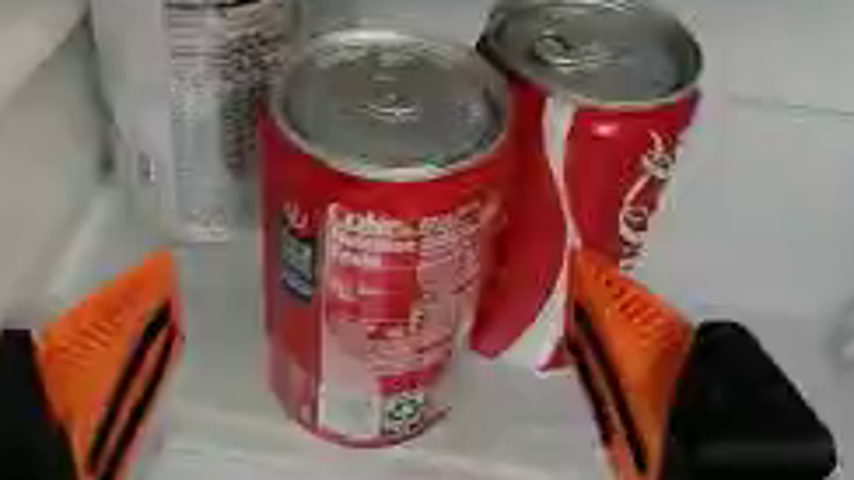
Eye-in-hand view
how wide is the red can at (x=383, y=124), more than 3 centimeters?
A. No B. Yes
B.
What length does the red can at (x=383, y=124) have?
A. 23.5 centimeters B. 10.9 centimeters C. 5.0 centimeters
B.
